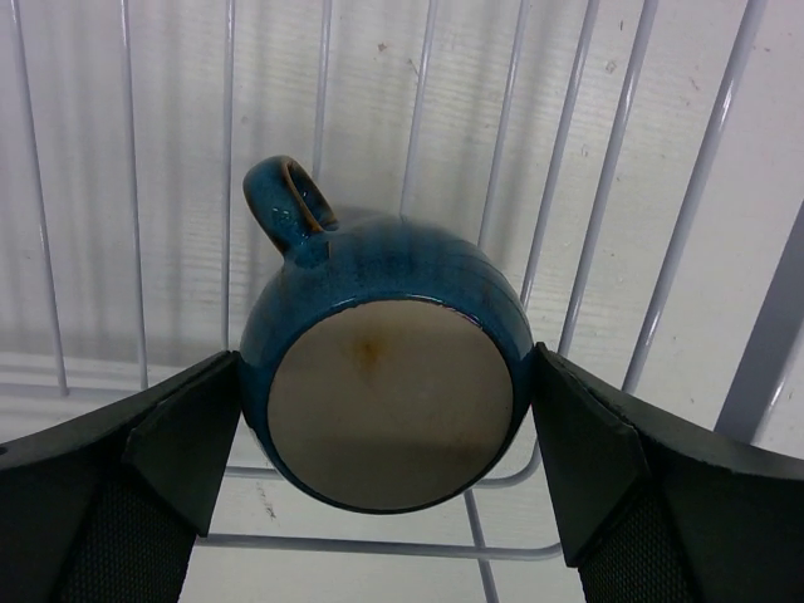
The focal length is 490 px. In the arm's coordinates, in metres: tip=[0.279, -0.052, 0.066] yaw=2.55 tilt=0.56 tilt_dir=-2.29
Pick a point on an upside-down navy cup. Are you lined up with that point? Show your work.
Upside-down navy cup: pixel (391, 402)
Where the gripper would land: (382, 386)
Error right in the picture ≈ 0.002 m
Error up in the picture ≈ 0.008 m, after correcting for the viewing angle (in raw pixels, the point is below the landing spot)
Picture right, in the arm's axes = (cos(yaw), sin(yaw)) = (cos(2.55), sin(2.55)) = (-0.830, 0.558)
Picture up, in the arm's axes = (-sin(yaw), cos(yaw)) = (-0.558, -0.830)
Move = error right × picture right + error up × picture up = 0.002 × (-0.830, 0.558) + 0.008 × (-0.558, -0.830) = (-0.006, -0.006) m
New position = tip + move = (0.279, -0.052) + (-0.006, -0.006) = (0.273, -0.058) m
Distance to move = √((-0.006)² + (-0.006)²) = 0.008 m
Lined up (within 0.02 m)? 0.008 < 0.02, so yes
